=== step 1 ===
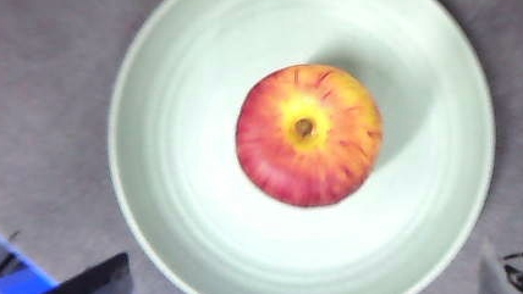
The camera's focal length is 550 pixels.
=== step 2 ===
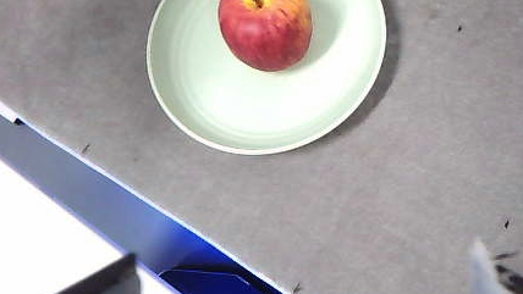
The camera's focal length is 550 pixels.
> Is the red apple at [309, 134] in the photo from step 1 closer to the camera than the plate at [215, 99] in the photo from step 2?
Yes.
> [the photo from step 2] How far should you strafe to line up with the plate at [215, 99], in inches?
Left by 3.1 inches.
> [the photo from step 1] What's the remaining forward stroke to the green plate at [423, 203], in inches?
6.3 inches.
